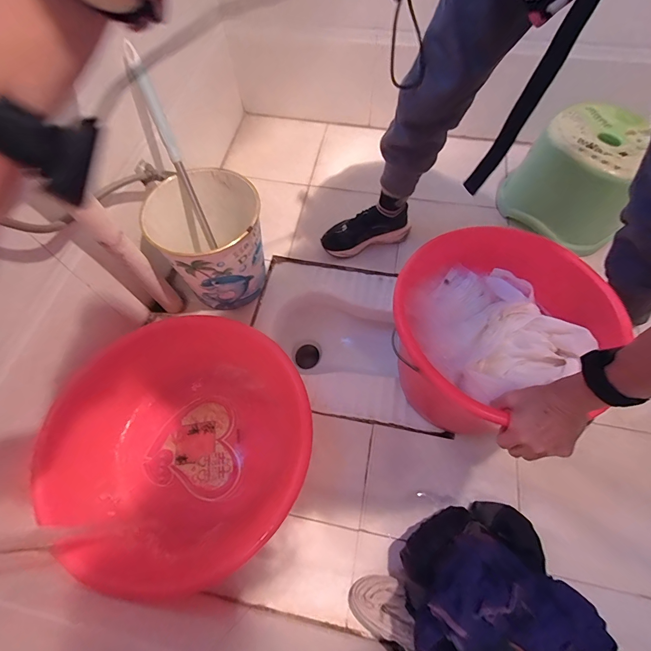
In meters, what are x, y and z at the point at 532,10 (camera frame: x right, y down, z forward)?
(0.262, -0.399, 0.446)

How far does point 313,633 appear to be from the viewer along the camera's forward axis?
2.201 ft

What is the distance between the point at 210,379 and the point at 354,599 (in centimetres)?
52.6

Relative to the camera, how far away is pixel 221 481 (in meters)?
0.732

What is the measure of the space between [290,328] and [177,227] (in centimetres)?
38.0

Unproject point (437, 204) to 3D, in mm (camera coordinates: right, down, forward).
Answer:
(354, -383, 1117)

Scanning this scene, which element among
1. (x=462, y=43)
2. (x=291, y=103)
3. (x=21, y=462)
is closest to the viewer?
(x=462, y=43)

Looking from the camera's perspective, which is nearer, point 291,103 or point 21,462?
point 21,462

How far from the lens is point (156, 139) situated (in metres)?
0.831

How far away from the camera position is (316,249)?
1034mm

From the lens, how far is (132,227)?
2.744 feet

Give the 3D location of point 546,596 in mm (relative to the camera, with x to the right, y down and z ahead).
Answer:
(308, 376, 489)

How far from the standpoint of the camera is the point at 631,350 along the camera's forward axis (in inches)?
14.37

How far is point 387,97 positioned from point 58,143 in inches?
48.18

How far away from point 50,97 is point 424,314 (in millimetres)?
564

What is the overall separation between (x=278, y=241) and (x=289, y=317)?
0.245 meters

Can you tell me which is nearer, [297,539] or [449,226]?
[297,539]

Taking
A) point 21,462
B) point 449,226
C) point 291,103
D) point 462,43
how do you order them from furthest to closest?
point 291,103
point 449,226
point 21,462
point 462,43

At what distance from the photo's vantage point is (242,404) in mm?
804

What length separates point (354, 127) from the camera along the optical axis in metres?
1.277

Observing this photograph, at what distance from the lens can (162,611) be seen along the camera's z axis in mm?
519

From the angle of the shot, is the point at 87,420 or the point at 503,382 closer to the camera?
the point at 503,382

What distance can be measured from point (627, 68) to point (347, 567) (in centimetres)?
152.5
